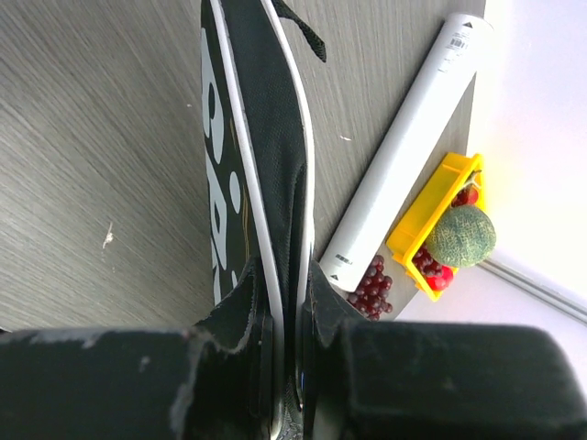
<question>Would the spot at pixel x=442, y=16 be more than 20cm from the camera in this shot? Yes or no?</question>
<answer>Yes.</answer>
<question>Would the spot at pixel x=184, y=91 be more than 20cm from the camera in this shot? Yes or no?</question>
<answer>Yes.</answer>
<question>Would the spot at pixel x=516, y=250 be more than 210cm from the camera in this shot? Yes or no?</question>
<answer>No.</answer>
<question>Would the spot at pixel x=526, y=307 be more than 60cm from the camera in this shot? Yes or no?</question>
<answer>Yes.</answer>
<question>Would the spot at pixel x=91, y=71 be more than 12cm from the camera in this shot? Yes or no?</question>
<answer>Yes.</answer>
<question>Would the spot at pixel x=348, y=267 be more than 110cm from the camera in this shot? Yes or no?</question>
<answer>No.</answer>
